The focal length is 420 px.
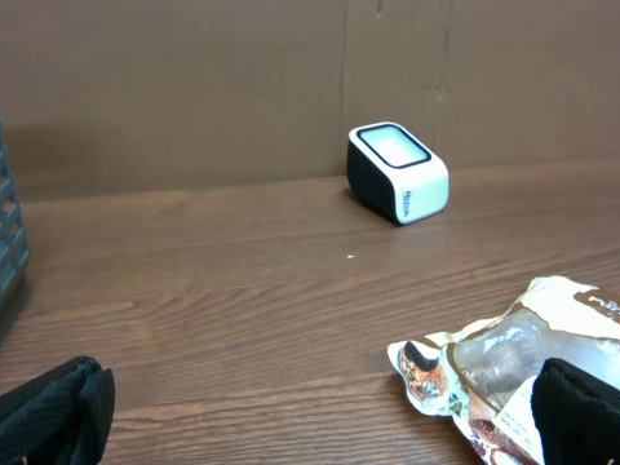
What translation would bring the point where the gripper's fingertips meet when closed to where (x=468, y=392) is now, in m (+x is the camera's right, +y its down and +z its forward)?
(0.102, 0.067, 0.170)

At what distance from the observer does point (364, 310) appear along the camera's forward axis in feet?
1.222

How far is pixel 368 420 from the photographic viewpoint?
276 millimetres

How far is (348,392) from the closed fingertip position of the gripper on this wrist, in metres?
0.218

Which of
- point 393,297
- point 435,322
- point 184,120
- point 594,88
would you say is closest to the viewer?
point 435,322

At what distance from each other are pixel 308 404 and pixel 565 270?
11.84 inches

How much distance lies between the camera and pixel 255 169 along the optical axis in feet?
2.004

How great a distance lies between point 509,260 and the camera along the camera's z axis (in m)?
0.437

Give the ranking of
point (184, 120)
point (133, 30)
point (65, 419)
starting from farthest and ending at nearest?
point (184, 120) → point (133, 30) → point (65, 419)

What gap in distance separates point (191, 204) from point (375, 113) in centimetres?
28.6

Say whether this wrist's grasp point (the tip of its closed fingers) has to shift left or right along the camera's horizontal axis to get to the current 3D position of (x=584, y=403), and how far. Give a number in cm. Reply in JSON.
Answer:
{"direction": "right", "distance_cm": 5.2}

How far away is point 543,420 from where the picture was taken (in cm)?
9.1

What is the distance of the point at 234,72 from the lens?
544mm

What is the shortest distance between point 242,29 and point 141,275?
0.325m

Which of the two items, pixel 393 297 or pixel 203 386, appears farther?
pixel 393 297

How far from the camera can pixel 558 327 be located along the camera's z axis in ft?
0.972

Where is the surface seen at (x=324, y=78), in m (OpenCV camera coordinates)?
(0.020, -0.207, 0.564)

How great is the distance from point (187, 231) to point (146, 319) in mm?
154

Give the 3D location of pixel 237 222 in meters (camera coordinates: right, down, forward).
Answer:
(-0.090, -0.012, 0.515)

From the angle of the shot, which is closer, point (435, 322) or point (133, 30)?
point (435, 322)

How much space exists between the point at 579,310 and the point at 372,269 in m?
0.181

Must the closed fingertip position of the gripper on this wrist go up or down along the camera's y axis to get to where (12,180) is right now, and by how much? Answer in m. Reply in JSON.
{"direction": "up", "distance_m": 0.078}

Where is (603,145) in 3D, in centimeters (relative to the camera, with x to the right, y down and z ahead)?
(47.9, -14.2, 67.8)

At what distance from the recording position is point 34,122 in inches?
21.15

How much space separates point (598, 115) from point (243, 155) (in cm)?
55.4

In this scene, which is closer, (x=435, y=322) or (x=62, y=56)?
(x=435, y=322)

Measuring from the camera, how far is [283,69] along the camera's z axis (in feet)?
1.808
